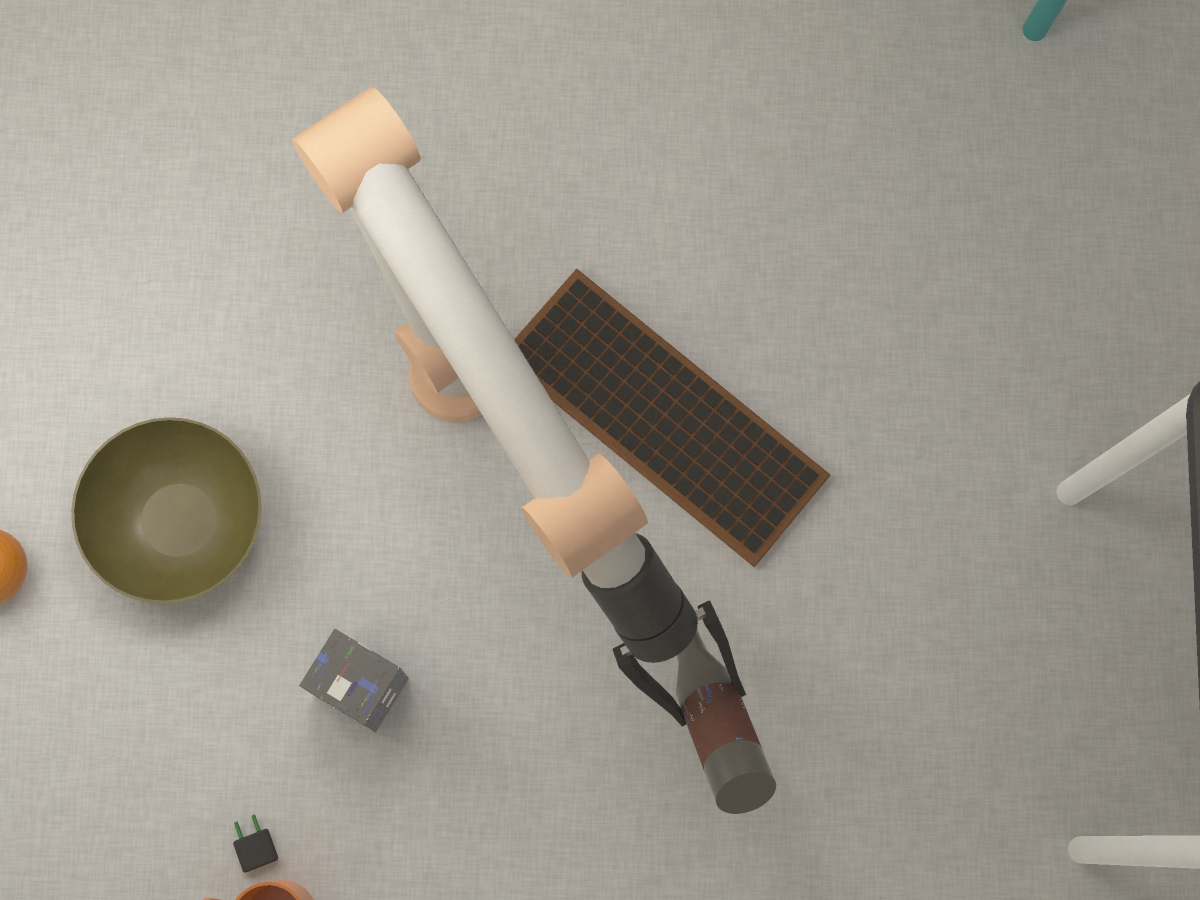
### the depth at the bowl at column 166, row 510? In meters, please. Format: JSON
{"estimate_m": 2.01}

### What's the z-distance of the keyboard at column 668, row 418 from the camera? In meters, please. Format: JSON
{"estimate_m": 2.04}

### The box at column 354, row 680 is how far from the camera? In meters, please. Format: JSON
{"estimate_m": 1.86}

